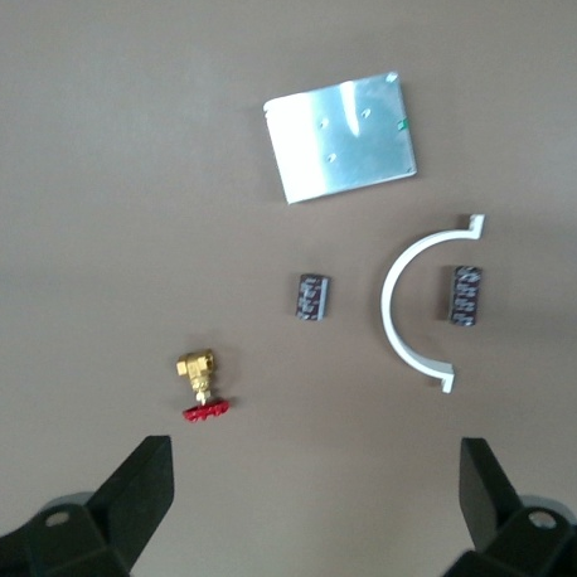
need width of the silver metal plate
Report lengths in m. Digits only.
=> 0.131
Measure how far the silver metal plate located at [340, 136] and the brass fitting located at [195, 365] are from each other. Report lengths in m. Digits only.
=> 0.294
